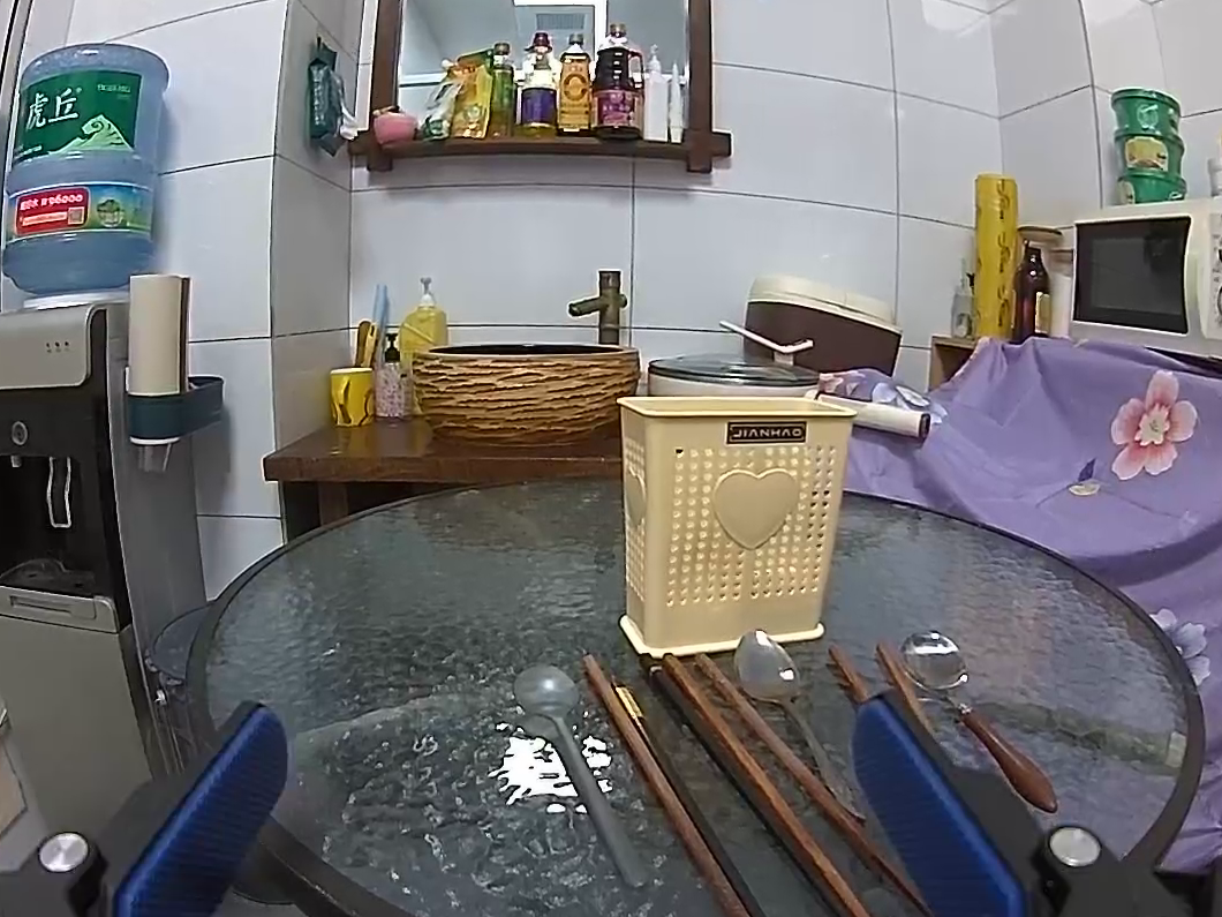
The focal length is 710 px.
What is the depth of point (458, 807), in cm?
29.8
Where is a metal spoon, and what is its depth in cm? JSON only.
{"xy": [934, 659], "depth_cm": 38.9}
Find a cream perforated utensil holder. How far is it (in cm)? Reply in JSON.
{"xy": [730, 482], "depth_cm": 41.6}
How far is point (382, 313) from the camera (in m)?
1.383
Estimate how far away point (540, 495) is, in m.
0.849
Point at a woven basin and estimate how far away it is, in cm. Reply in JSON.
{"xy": [499, 393], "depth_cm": 104.8}
